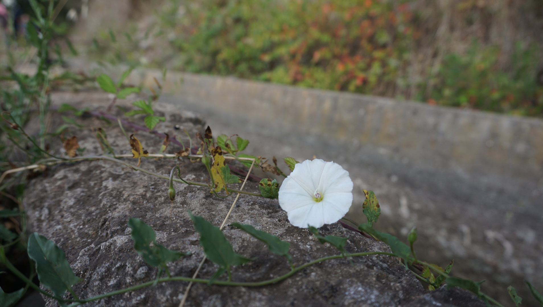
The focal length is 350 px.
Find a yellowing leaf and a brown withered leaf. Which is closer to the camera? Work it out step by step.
Yellowing leaf: at (221, 171), depth: about 15.2 cm
Brown withered leaf: at (137, 149), depth: about 18.1 cm
Compare the depths: 15.2 < 18.1
Closer to the camera: yellowing leaf
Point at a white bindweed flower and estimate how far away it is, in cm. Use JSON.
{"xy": [316, 194], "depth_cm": 14.8}
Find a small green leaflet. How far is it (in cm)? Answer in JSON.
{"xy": [216, 246], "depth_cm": 11.2}
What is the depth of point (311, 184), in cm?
15.0
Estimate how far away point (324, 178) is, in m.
0.150
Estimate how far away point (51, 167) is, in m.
0.229
